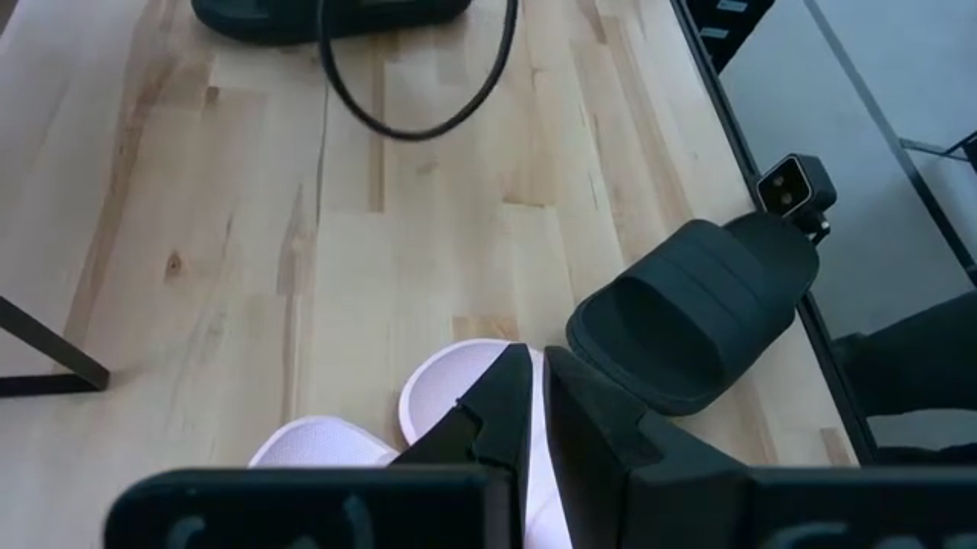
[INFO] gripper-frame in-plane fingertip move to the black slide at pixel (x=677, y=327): right: 97 mm / down: 69 mm
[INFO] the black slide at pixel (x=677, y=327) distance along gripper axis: 167 mm
